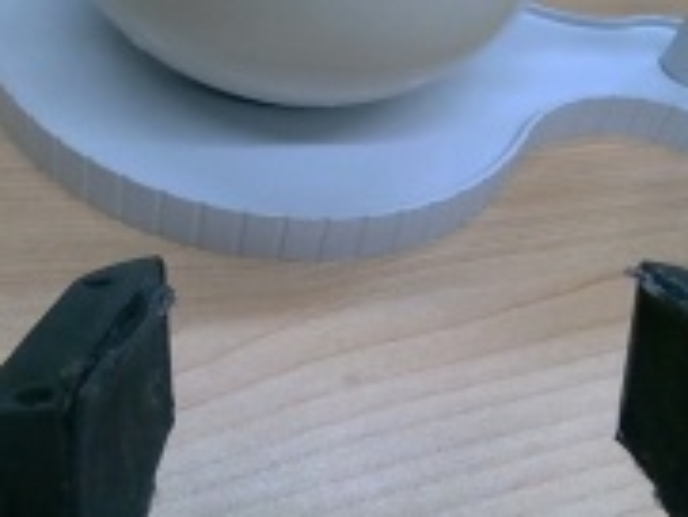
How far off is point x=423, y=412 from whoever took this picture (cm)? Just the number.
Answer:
18.9
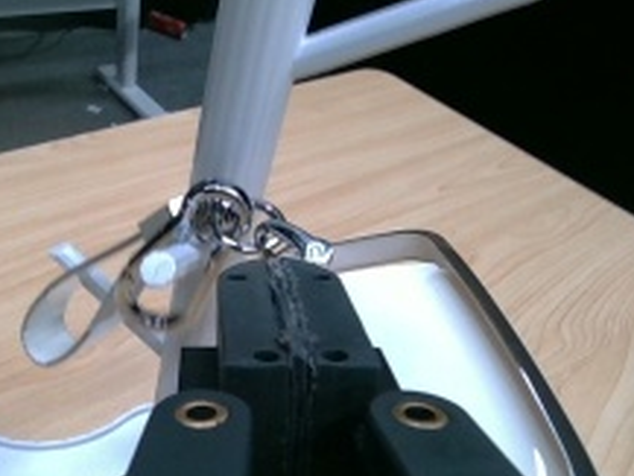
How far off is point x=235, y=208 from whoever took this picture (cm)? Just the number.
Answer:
13.8
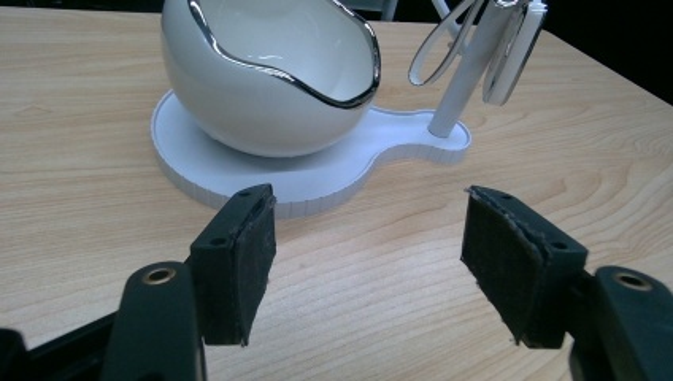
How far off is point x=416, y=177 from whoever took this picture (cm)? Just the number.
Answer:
27.6
